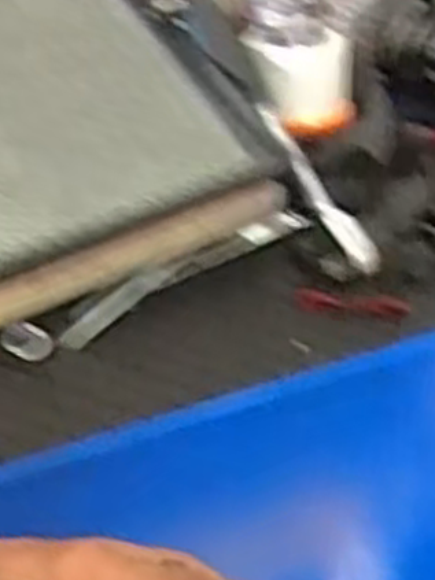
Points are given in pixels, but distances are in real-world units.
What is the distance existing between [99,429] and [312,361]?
0.475 ft

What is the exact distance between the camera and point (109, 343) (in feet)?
2.356

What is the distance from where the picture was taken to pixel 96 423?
68.6 centimetres

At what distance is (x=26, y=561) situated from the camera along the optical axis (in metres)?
0.392

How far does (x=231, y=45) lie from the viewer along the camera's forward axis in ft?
2.607

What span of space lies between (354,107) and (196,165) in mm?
193

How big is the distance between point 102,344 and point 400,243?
224 mm

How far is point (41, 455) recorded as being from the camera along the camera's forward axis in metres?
0.682

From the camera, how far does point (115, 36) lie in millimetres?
802

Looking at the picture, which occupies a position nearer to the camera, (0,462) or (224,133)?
(0,462)

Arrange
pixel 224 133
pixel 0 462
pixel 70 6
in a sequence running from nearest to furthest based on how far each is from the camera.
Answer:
1. pixel 0 462
2. pixel 224 133
3. pixel 70 6

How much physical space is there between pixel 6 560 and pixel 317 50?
49.9cm

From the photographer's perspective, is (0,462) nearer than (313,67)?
Yes

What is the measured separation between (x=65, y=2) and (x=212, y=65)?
13.2cm

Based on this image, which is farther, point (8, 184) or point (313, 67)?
point (313, 67)

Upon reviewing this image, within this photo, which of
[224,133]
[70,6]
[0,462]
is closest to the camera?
[0,462]

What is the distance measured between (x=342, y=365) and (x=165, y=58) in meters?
0.257

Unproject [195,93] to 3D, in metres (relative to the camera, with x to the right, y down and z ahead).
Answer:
(-0.016, -0.139, 0.773)

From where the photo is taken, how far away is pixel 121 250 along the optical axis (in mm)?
688

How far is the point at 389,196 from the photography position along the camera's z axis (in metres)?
0.786

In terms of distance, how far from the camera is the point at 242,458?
123.5cm

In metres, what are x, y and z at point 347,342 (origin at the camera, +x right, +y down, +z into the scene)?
(0.087, 0.034, 0.733)

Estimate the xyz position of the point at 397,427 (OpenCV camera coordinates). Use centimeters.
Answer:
(21.5, 16.4, 132.1)
